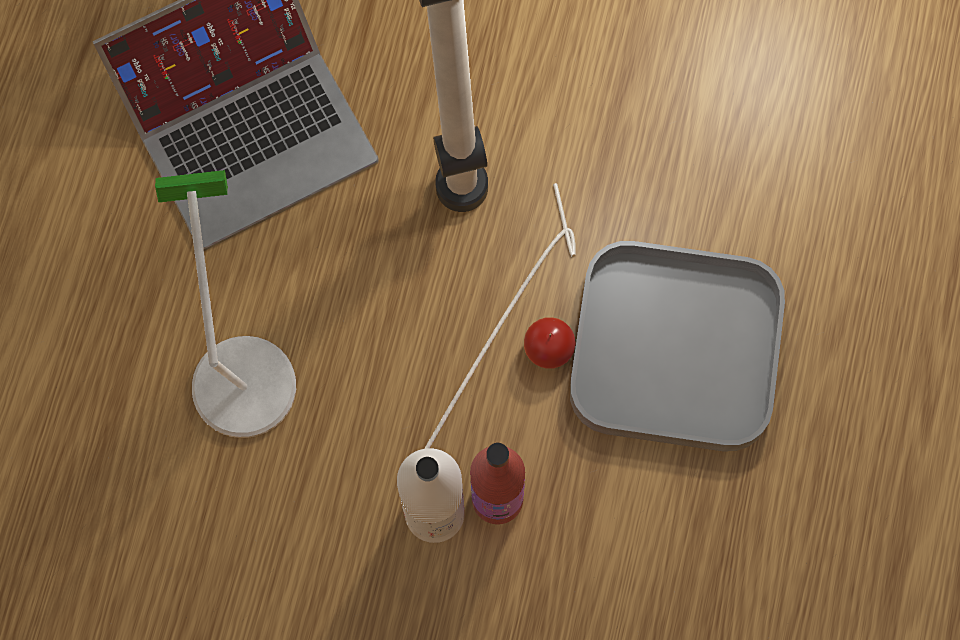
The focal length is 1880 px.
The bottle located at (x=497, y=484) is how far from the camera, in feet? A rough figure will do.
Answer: About 8 feet.
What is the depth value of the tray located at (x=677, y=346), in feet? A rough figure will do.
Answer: About 9 feet.
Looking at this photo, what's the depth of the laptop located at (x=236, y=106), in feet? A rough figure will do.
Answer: About 10 feet.
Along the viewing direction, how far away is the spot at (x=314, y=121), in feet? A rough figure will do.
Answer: About 10 feet.
